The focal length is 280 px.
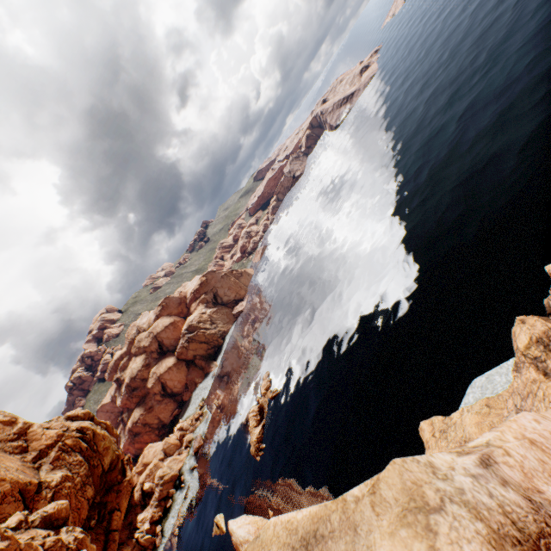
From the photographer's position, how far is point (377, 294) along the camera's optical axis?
4453 cm

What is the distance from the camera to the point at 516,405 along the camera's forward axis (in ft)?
47.7

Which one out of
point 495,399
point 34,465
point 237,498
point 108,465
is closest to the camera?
point 495,399

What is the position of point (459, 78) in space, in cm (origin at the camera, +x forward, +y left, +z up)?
(5800, -3870, 4142)

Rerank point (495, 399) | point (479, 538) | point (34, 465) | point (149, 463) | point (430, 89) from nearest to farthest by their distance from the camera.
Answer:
point (479, 538), point (495, 399), point (34, 465), point (430, 89), point (149, 463)

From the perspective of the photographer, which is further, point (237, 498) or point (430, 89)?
point (430, 89)

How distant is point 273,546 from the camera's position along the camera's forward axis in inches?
195

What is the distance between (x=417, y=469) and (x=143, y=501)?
9404 cm

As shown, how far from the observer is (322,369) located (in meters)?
46.7

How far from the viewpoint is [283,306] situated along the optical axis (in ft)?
247

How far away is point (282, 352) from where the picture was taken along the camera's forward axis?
204ft

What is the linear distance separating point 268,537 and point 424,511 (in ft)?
10.4

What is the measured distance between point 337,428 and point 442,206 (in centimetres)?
3607

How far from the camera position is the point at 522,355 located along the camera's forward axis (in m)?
15.7

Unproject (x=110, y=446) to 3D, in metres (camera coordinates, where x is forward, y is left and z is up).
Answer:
(44.84, 26.84, -27.82)

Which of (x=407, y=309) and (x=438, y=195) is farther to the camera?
(x=438, y=195)

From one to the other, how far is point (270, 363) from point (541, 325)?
55403 mm

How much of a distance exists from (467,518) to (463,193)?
153 ft

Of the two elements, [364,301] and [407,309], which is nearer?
[407,309]

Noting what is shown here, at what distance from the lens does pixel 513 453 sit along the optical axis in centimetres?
405

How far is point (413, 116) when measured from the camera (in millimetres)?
67438

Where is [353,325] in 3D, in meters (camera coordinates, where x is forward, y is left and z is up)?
(45.75, -12.94, -8.22)

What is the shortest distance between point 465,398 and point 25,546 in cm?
3789
